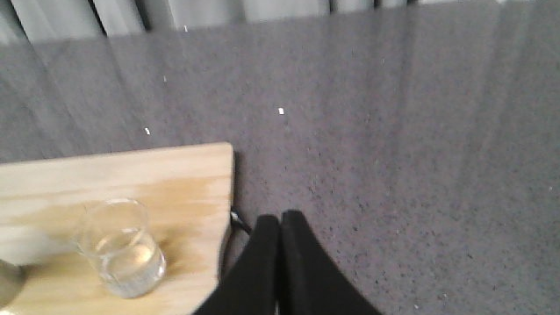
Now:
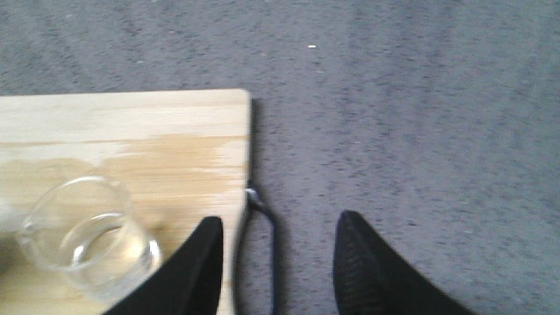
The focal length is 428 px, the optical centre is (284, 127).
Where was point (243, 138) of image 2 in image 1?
[227, 177]
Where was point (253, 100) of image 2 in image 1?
[236, 151]
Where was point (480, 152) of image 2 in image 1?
[407, 176]
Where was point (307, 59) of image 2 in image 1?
[278, 120]
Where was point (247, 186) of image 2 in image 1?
[230, 210]
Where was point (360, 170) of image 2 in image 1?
[318, 195]
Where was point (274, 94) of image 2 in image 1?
[252, 146]
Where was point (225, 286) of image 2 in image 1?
[213, 275]
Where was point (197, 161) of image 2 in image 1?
[192, 195]
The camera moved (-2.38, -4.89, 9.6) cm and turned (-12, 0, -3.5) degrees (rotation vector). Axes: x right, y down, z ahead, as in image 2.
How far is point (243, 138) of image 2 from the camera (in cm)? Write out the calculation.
Same point in image 1: (227, 177)
Lens distortion: small
Without the rotation = (227, 177) rotated by (12, 0, 3.5) degrees = (227, 83)
Parallax in y = 83 − 138 = -55 px
Pixels from centre = 83 − 127 = -44 px
Depth = (focal length × move down − pixels from centre × move ahead) ÷ parallax = (428 × (-4.89) − (-44) × 9.6) ÷ (-55) = (-2092.92 − (-422.4)) ÷ (-55) = -1670.52 ÷ (-55) = 30.4 cm
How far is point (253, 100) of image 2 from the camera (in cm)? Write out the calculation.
Same point in image 1: (236, 151)
Lens distortion: small
Without the rotation = (236, 151) rotated by (12, 0, 3.5) degrees = (237, 58)
Parallax in y = 58 − 100 = -42 px
Pixels from centre = 58 − 127 = -69 px
Depth = (focal length × move down − pixels from centre × move ahead) ÷ parallax = (428 × (-4.89) − (-69) × 9.6) ÷ (-42) = (-2092.92 − (-662.4)) ÷ (-42) = -1430.52 ÷ (-42) = 34.1 cm
